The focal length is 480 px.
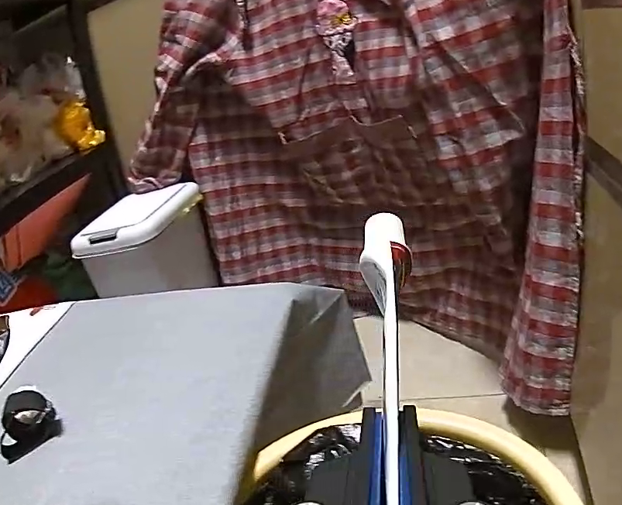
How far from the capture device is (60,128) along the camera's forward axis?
2.921 ft

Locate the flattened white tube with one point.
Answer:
[388,335]

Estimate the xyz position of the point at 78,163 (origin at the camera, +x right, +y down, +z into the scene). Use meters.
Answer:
(-0.460, -0.183, 0.847)

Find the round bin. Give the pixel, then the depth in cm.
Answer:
(551, 482), 26.9 cm

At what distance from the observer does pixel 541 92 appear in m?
0.470

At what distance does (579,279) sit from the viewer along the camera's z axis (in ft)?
1.545

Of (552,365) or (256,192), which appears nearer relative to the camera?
(552,365)

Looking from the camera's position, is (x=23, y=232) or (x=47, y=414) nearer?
(x=47, y=414)

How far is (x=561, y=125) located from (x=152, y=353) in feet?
1.619

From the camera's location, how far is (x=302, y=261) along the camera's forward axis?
996 mm

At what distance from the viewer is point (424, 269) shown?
2.783ft

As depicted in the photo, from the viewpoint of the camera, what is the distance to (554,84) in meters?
0.439

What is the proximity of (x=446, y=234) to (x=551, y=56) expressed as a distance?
39.4 cm

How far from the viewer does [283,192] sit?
37.24 inches

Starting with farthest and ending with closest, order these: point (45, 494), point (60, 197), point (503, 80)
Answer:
1. point (60, 197)
2. point (503, 80)
3. point (45, 494)

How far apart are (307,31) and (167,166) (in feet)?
1.227

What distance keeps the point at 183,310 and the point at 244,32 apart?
537mm

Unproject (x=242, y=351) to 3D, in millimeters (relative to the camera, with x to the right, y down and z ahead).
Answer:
(-66, 93, 446)

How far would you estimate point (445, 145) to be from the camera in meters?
0.552
